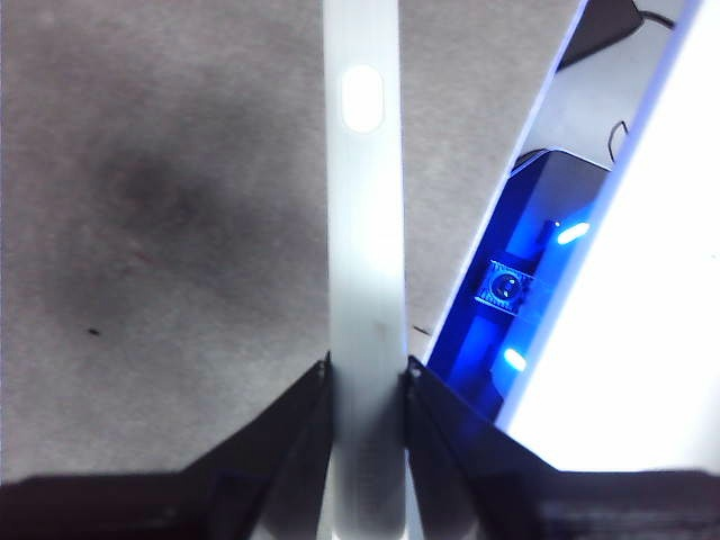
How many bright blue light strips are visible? Two
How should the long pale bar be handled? Keep a firm, steady grip on it and avoid swinging its far end into nearby things.
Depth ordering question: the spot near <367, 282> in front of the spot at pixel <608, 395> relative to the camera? yes
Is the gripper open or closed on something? Closed on a pale bar
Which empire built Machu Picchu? The Inca Empire
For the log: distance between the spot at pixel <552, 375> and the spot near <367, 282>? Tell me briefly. I'd say 16.4 cm.
